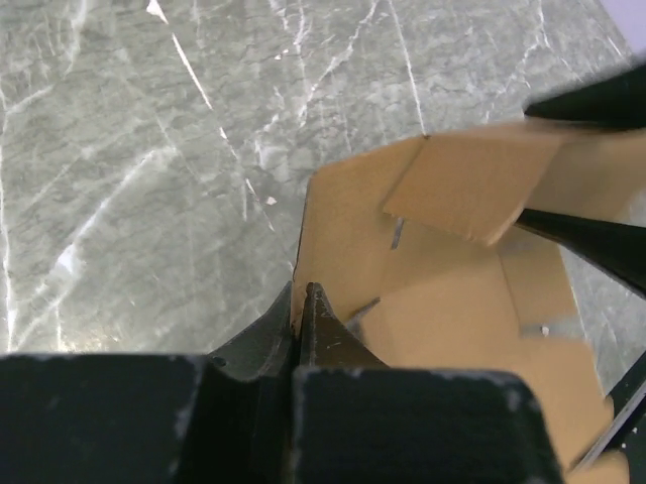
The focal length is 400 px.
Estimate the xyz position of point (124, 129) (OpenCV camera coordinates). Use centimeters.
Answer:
(-12.2, -7.1, 24.2)

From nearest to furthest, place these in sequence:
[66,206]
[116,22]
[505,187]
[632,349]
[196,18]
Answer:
[505,187], [66,206], [116,22], [196,18], [632,349]

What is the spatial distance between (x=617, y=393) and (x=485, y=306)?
165mm

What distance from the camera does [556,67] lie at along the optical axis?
0.452 m

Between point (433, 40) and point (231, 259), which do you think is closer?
point (231, 259)

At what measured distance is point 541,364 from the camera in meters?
0.292

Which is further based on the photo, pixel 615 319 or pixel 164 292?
pixel 615 319

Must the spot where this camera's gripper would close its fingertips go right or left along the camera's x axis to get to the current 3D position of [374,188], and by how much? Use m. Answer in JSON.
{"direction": "right", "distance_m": 0.030}

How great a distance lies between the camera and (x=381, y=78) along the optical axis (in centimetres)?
33.8

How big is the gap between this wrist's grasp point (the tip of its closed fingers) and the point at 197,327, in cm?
10.2

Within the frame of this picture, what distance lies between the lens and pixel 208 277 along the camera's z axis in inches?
9.20

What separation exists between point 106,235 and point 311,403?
0.223m

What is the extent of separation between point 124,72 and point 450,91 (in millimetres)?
275

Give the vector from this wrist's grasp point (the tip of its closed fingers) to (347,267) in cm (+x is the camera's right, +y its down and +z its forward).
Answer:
(1.9, -0.6, 5.5)

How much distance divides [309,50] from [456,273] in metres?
0.209

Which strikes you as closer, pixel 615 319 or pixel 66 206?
pixel 66 206

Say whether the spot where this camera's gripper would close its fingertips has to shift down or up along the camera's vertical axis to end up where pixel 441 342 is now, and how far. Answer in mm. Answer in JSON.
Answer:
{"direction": "down", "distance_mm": 47}

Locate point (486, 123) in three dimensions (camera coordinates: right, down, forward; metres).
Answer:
(0.156, -0.115, 0.372)

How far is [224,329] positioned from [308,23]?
25.7cm

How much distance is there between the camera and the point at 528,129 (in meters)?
0.149

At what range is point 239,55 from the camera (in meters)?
0.290

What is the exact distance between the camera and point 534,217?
5.94 inches

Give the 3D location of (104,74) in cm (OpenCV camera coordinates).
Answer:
(-13.8, -10.8, 24.8)

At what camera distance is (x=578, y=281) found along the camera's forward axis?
0.353 m

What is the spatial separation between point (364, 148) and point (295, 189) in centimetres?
7.1

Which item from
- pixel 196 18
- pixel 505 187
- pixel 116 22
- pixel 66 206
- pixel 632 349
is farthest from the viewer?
pixel 632 349

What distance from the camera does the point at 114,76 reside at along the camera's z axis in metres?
0.250
